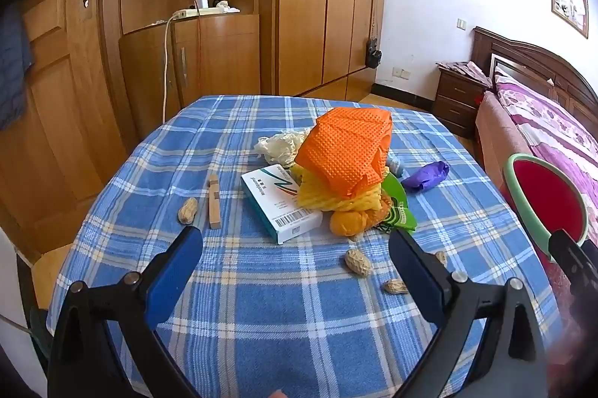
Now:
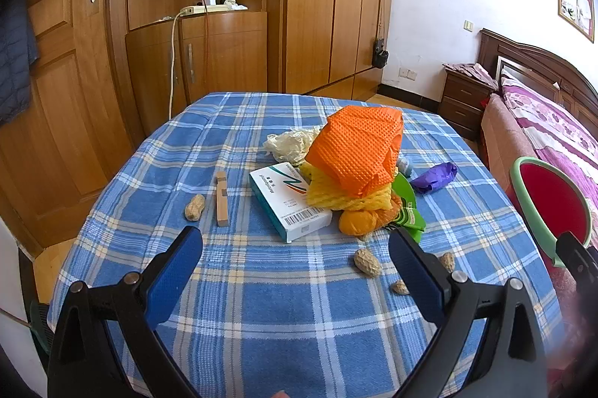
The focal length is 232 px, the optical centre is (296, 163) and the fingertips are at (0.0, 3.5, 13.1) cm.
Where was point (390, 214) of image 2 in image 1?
[380, 214]
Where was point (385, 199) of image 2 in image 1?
[374, 199]
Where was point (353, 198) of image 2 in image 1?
[342, 199]
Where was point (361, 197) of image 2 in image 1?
[351, 198]
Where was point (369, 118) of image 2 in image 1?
[358, 119]
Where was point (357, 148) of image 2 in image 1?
[345, 150]
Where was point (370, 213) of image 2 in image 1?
[360, 213]
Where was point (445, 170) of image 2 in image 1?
[436, 169]
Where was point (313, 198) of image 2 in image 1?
[303, 200]
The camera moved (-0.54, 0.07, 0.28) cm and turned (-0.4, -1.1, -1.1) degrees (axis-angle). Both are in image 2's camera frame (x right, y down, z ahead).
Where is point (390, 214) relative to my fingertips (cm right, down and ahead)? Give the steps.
Same point in image 1: (380, 214)
Lens distortion: small
Corrected for the turn = (380, 214) rotated by (0.4, 1.1, 1.1) degrees = (384, 214)
Shift in x = 384 - 390 = -6 px, too small to triangulate
Depth by eye ≈ 18.5 cm
Right of the camera ≈ 8.1 cm
Down from the camera ≈ 4.4 cm
From the fingertips = (right, down, depth) - fingertips = (8.1, 4.4, 18.5) - (0.0, 3.5, 13.1) = (8.1, 0.9, 5.4) cm
Between the fingers? no
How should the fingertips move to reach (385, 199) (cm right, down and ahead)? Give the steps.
Same point in image 1: (374, 199)
Lens distortion: small
Corrected for the turn = (374, 199) rotated by (0.4, 1.1, 1.1) degrees = (378, 199)
Shift in x = 378 - 385 = -7 px, too small to triangulate
Depth by eye ≈ 18.5 cm
Right of the camera ≈ 7.5 cm
Down from the camera ≈ 3.0 cm
From the fingertips = (right, down, depth) - fingertips = (7.5, 3.0, 18.5) - (0.0, 3.5, 13.1) = (7.5, -0.5, 5.4) cm
Between the fingers? no
